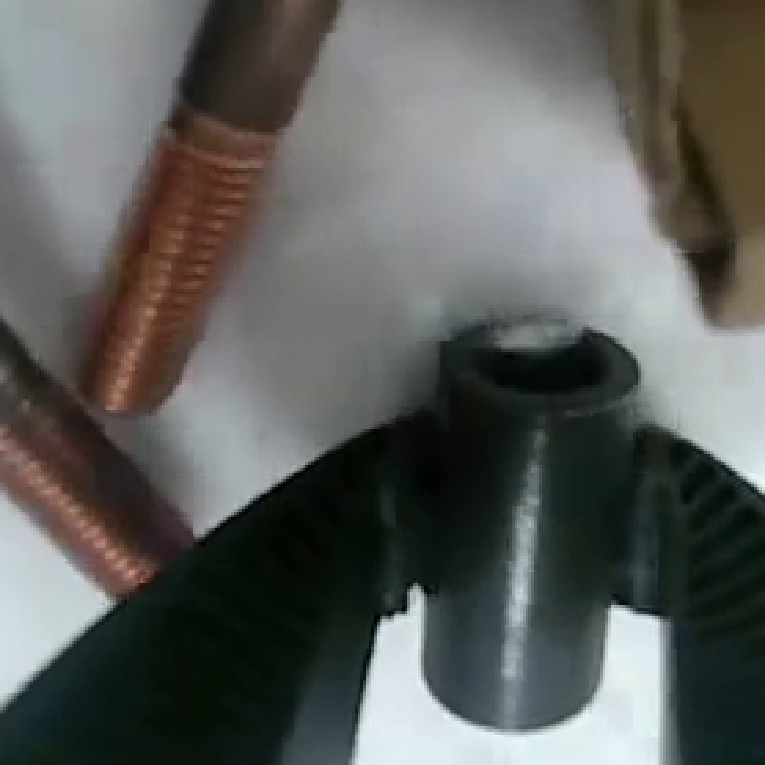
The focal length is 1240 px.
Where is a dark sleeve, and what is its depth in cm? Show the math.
Position in the image: (521, 598)
Endpoints: (532, 326), (532, 730)
Apparent span = 730 - 326 = 404 px
True span ≈ 3.9 cm
Distance from the camera = focal length * true span / apparent span = 1240 * 3.9 / 404 = 12.0 cm
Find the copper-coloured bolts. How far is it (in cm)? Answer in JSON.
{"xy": [284, 6], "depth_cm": 9.9}
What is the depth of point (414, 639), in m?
0.138
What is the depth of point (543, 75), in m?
0.110
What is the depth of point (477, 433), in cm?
11.0
